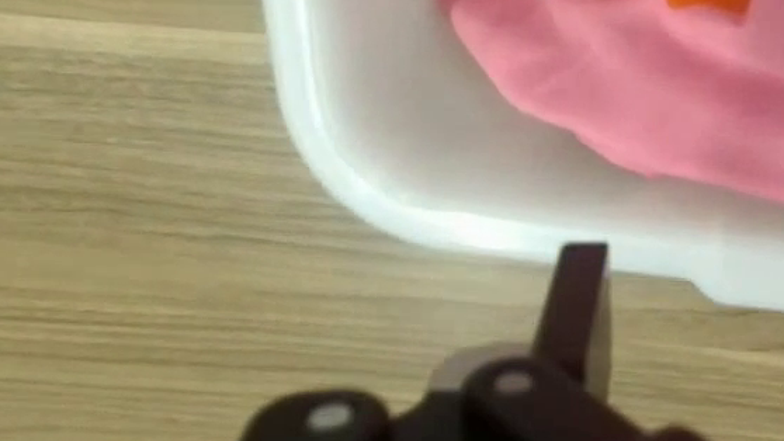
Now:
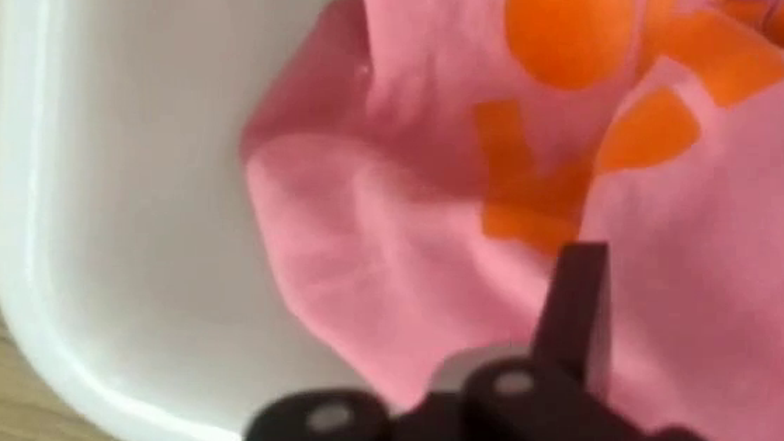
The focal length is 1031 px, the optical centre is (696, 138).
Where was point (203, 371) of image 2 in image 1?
[465, 178]
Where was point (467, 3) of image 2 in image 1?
out of view
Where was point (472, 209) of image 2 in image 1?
out of view
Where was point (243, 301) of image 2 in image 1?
[477, 124]
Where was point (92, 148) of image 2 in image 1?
[339, 4]
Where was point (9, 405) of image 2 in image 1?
[281, 297]
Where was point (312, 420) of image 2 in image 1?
on the gripper
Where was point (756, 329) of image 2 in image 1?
out of view
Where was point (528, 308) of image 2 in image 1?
[723, 57]
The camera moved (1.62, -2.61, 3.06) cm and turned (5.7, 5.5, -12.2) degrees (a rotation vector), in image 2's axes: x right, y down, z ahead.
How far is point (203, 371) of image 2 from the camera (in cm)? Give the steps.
Match in image 1: (465, 178)
Lens distortion: small
Without the rotation = (465, 178) rotated by (-5.7, -5.5, 12.2) degrees = (343, 221)
Disparity in y = 221 - 371 = -150 px
Pixels from centre = 221 - 138 = 83 px
Depth = (focal length · move down - pixels from centre · move ahead) / disparity = (1031 · (-2.61) - 83 · 3.06) / (-150) = (-2690.91 - 253.98) / (-150) = -2944.89 / (-150) = 19.6 cm
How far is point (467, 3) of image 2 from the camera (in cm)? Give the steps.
Match in image 1: out of view, so can't triangulate
Depth ≈ 24.0 cm
